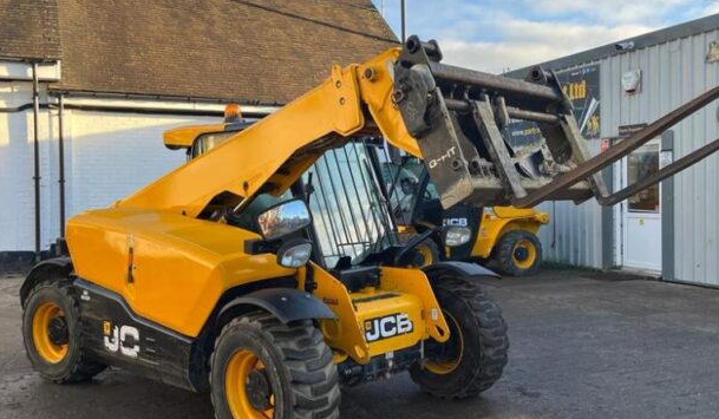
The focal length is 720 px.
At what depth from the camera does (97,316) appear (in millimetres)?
5349

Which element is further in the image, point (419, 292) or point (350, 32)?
point (350, 32)

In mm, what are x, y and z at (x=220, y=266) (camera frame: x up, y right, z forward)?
(-335, -823, 4277)

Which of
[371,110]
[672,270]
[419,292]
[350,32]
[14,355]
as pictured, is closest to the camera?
[371,110]

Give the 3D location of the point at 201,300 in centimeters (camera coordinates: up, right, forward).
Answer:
(-55, -96, 440)

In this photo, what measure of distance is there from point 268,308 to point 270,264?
441mm

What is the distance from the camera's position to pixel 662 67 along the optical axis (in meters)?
11.4

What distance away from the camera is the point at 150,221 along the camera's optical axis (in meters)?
5.12

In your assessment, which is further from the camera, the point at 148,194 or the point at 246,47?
the point at 246,47

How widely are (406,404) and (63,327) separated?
289 centimetres

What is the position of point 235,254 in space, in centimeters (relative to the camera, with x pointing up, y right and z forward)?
(-27, -75, 439)

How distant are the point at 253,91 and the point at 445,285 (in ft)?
38.7

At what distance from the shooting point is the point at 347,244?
5.14 meters

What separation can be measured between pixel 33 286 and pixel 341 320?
341 cm

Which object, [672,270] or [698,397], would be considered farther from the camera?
[672,270]

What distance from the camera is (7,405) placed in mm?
5479

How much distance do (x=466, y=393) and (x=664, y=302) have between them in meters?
5.41

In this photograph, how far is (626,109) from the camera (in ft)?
39.8

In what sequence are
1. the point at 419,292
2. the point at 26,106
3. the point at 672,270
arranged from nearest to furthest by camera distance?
the point at 419,292 < the point at 672,270 < the point at 26,106

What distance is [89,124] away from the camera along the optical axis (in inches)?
579

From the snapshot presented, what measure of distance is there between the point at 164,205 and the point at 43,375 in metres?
1.93

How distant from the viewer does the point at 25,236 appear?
1406cm

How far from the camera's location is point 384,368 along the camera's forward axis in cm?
453
